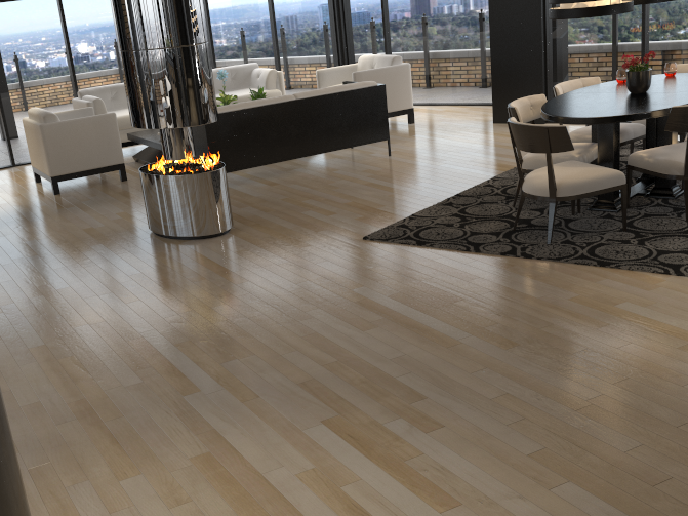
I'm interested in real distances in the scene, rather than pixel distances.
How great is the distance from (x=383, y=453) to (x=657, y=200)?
160 inches

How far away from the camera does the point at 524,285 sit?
5.43 metres

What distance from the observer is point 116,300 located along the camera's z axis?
5.90 metres

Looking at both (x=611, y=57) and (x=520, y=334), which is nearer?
(x=520, y=334)

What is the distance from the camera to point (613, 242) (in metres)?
6.01

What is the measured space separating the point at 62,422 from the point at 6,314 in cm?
189

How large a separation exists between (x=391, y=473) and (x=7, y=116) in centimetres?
948

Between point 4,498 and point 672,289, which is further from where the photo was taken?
point 672,289

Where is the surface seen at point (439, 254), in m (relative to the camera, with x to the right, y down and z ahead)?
(0.64, -0.02, 6.17)

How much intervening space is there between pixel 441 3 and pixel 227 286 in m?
7.68

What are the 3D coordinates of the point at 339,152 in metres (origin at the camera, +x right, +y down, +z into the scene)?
(-0.05, -1.18, 10.19)

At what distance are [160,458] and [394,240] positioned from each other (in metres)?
3.14

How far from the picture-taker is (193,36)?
265 inches

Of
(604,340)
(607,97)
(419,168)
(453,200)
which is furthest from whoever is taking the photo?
(419,168)

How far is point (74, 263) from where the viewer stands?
686cm

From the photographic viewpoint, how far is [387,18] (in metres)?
13.0

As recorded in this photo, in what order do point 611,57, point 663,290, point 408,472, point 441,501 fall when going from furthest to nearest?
point 611,57 → point 663,290 → point 408,472 → point 441,501

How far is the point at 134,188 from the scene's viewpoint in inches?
371

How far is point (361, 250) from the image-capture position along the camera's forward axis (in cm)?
644

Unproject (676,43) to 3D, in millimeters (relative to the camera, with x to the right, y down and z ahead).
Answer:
(3377, -2176, 9532)

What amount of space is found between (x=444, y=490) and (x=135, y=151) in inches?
363

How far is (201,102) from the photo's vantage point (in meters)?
6.87
